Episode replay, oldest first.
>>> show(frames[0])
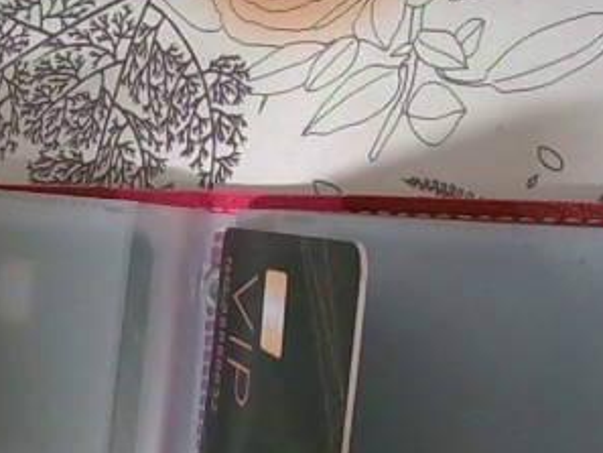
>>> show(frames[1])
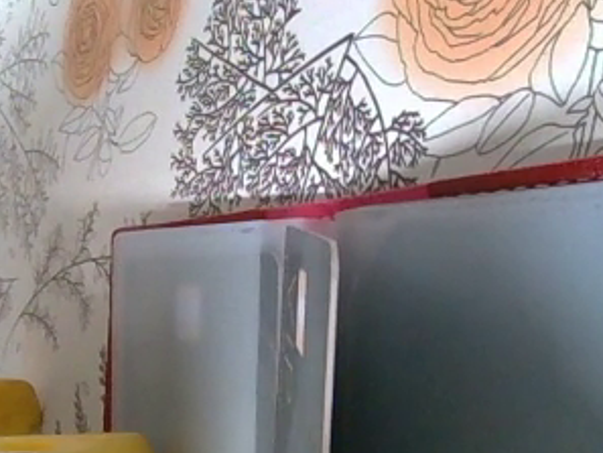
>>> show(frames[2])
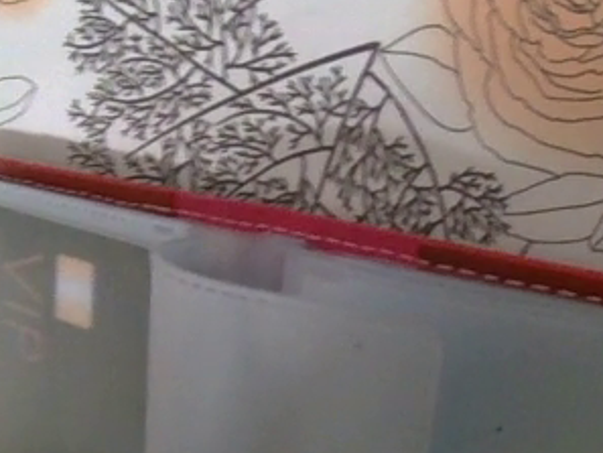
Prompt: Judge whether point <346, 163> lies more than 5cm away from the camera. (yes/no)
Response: Yes.

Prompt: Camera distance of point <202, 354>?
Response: 10.1cm.

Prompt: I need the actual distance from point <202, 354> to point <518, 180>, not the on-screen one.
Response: 4.5cm.

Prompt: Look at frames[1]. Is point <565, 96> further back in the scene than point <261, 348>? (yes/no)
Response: No.

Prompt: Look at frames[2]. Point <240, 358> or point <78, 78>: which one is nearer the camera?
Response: Point <240, 358>.

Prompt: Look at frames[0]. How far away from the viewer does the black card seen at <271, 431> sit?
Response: 10.1cm.

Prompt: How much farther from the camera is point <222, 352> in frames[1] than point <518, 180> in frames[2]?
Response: 4.6cm.

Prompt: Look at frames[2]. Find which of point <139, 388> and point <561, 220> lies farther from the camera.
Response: Point <139, 388>.

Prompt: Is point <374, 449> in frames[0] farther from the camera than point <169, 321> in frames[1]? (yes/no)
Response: No.

